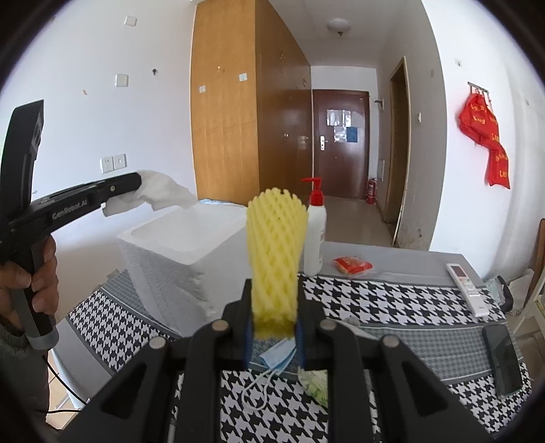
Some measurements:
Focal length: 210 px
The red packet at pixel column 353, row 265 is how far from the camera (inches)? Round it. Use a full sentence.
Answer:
The red packet at pixel column 353, row 265 appears at a camera distance of 17 in.
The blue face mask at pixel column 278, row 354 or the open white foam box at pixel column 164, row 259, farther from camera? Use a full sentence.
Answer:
Between the blue face mask at pixel column 278, row 354 and the open white foam box at pixel column 164, row 259, the more distant from the lens is the blue face mask.
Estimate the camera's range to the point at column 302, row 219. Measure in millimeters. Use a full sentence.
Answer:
The range from the camera to the point at column 302, row 219 is 149 mm.
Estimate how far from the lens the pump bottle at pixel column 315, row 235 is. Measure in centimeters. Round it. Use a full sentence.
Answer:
The pump bottle at pixel column 315, row 235 lies at roughly 39 cm from the camera.
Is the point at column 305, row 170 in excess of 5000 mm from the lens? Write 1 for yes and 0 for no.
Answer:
0
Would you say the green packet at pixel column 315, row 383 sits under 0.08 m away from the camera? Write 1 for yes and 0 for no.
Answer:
0
